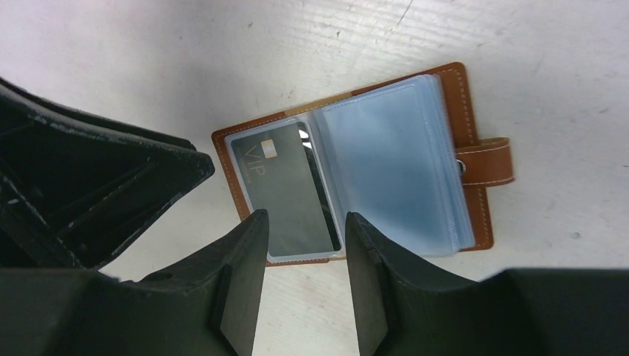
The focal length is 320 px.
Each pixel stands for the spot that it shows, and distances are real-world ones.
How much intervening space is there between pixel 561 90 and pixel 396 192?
3.61 inches

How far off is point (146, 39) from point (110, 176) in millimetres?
124

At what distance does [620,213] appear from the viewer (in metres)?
0.16

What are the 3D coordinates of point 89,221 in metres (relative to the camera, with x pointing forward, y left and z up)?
(0.138, 0.097, -0.019)

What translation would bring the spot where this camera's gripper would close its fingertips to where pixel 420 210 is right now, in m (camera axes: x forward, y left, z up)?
(0.030, -0.063, 0.000)

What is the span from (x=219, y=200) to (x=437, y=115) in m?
0.16

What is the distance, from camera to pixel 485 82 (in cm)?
16.0

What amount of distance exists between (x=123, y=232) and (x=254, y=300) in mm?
78

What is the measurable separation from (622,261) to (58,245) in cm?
26.4

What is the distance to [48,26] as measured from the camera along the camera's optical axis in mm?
244

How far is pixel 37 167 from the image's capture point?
0.12 m

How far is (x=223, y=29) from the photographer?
0.20m

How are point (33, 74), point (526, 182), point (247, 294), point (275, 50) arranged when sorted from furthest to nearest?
point (33, 74) > point (275, 50) > point (526, 182) > point (247, 294)

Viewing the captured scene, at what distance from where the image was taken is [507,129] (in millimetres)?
163

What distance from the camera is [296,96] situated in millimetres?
195

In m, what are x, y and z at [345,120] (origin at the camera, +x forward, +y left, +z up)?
(0.178, -0.018, 0.031)

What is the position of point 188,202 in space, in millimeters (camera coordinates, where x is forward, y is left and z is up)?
(252, 97, -19)

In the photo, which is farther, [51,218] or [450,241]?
[450,241]

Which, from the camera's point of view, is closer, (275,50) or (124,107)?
(275,50)

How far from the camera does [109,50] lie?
0.23 metres

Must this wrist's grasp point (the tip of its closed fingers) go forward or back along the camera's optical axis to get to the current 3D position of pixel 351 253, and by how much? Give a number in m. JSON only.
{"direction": "back", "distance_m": 0.026}

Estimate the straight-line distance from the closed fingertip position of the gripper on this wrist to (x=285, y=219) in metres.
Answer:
0.07

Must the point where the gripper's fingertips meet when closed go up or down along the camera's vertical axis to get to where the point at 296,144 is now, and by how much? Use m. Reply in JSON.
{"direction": "up", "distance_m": 0.038}

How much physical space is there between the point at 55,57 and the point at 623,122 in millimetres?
369

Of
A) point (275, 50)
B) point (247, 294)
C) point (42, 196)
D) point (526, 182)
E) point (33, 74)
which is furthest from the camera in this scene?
point (33, 74)

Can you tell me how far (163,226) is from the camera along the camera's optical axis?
0.27 meters

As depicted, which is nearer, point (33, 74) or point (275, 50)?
point (275, 50)
